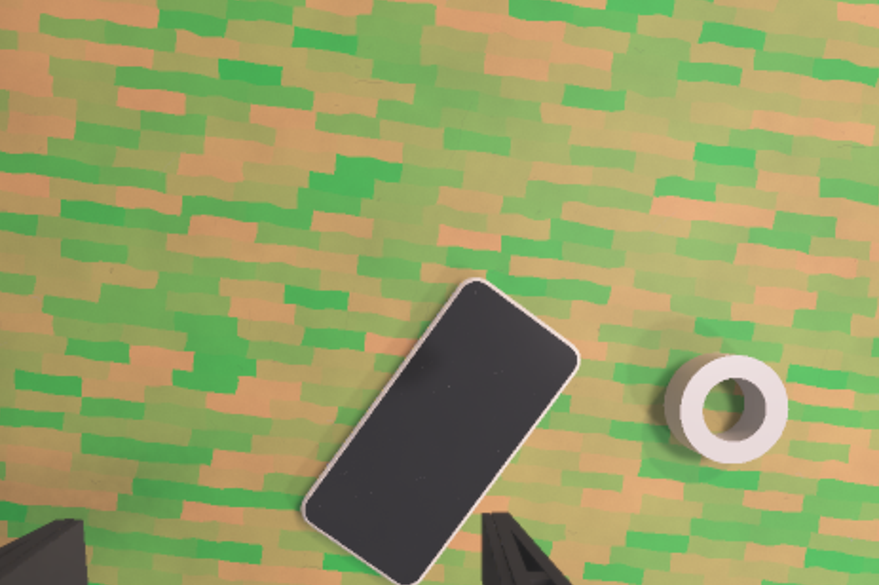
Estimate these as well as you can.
1. what in-plane offset gets the end effector aligned with pixel <673, 232> in the wrist cam view
I need it in cm. Round it.
right by 16 centimetres / up by 7 centimetres
2. How far forward of the tool tip is the roll of tape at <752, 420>, along the tool axis? I need it in cm. Round it.
19 centimetres
3. By how much should the gripper move forward to bring its tips level with pixel <673, 232>? I need it in cm. Round it.
20 centimetres
4. Tell me the sideways offset of the phone relative to the end effector. I need it in cm. Round it.
right by 4 centimetres
5. How far away along the pointing direction is the phone from the gripper fingertips? I need it in cm. Round it.
19 centimetres
6. On which side, left or right, of the fingers is the roll of tape?
right
